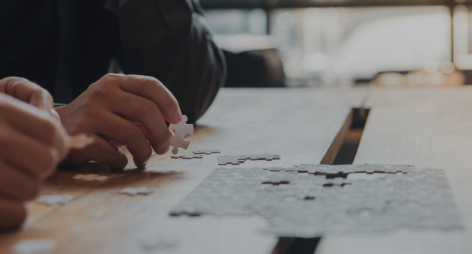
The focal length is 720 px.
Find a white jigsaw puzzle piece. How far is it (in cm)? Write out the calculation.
Pixel: (181, 134)
Endpoints: (175, 154), (186, 115)
Span in pixels = √((186 - 175)² + (154 - 115)²) = 41 px
Physical span ≈ 3.0 cm
Depth = focal length × physical span / span in pixels = 720 × 3.0 / 41 = 52.7 cm
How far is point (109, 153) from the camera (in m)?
0.514
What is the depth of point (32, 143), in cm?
38.1
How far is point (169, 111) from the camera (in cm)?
52.2
